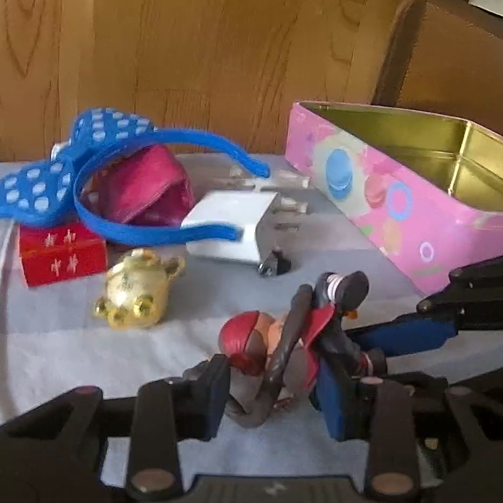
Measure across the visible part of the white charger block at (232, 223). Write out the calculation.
Real size ≈ 5.6 cm
Opposite edges: (184, 218), (274, 229)
Size in pixels = √((274 − 184)² + (229 − 218)²) = 91 px
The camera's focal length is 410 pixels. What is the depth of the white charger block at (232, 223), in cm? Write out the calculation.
Distance from the camera = focal length × real size / size in pixels = 410 × 5.6 / 91 = 25.2 cm
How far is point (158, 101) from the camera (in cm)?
39.7
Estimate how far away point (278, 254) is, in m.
0.26
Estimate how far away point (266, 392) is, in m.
0.14
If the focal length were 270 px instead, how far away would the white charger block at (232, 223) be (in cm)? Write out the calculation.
Distance from the camera = focal length × real size / size in pixels = 270 × 5.6 / 91 = 16.6 cm
